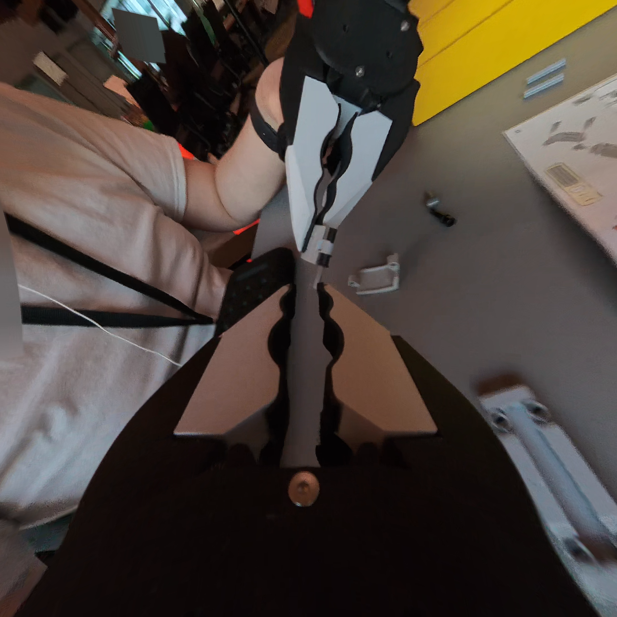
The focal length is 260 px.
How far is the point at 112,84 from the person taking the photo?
2.713m

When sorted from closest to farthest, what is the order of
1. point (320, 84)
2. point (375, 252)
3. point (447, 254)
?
1. point (320, 84)
2. point (447, 254)
3. point (375, 252)

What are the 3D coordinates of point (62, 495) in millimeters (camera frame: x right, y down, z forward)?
(-222, 168, 234)

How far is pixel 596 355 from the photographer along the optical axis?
0.123m

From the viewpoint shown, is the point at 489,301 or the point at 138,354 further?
the point at 138,354

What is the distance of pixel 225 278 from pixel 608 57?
1.388ft

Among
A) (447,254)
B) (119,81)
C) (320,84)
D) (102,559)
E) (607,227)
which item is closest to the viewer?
(102,559)

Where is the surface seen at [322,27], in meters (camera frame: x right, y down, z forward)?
(0.008, -0.165, 0.152)

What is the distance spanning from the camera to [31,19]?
4.046 m

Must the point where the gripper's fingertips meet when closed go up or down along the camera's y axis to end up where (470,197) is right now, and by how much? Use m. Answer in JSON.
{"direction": "up", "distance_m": 0.072}

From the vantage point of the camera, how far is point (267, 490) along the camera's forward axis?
0.050 meters

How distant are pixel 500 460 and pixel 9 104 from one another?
44.9 cm

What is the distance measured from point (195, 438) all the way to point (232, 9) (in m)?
2.599

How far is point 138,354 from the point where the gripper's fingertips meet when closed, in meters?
0.213

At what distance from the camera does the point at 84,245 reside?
10.18 inches

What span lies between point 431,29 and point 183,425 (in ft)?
1.031

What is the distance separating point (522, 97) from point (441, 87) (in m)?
0.067

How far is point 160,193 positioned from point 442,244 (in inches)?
14.15

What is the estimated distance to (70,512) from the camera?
257 mm

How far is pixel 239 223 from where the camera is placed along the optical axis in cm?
43.3

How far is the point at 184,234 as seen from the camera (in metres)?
0.350

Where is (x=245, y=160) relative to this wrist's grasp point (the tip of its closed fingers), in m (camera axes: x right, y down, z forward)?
(-0.079, -0.177, 0.179)

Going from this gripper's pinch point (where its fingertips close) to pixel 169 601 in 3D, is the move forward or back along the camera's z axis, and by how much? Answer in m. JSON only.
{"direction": "back", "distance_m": 0.115}

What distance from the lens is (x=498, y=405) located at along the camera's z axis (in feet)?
0.427

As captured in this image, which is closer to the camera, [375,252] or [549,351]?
[549,351]

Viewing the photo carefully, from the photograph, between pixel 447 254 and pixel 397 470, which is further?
pixel 447 254

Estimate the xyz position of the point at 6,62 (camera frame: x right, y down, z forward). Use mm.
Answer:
(-4542, -3697, 3890)
